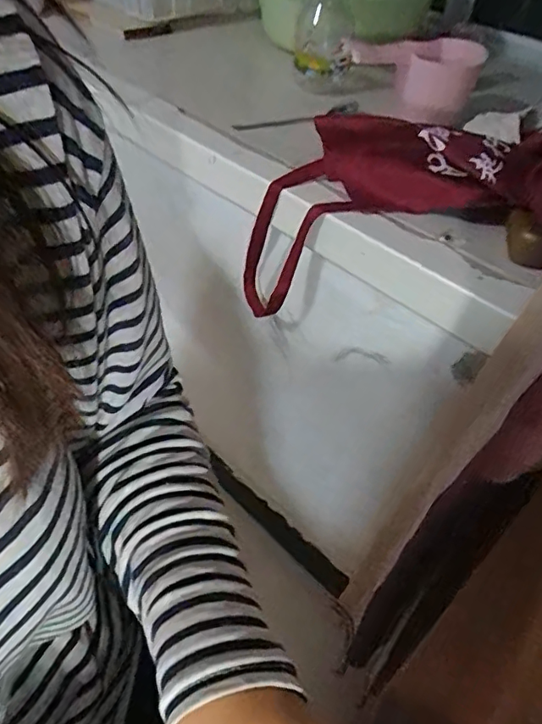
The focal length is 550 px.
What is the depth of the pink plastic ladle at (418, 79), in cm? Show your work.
Opposite edges: (338, 57), (487, 57)
Actual size ~ 20.4 cm
Size in pixels = 487 - 338 = 149 px
Distance = focal length * actual size / size in pixels = 550 * 20.4 / 149 = 75.3 cm
